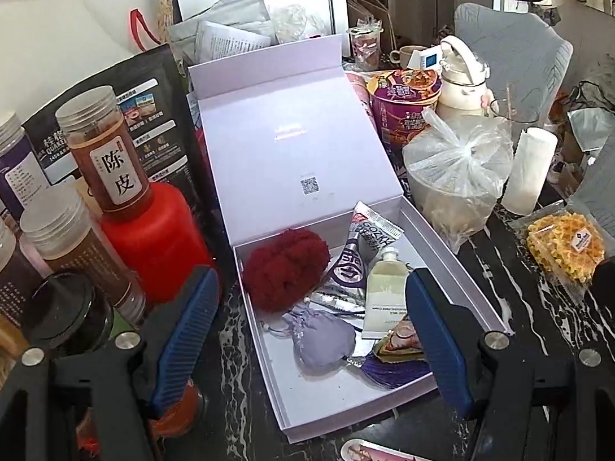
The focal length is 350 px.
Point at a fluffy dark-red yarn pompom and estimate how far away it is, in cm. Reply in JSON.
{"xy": [286, 268], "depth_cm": 36.2}
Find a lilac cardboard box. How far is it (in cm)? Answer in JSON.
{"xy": [292, 141], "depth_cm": 44.8}
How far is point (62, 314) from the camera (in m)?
0.176
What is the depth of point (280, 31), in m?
0.707
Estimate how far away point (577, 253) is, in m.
0.314
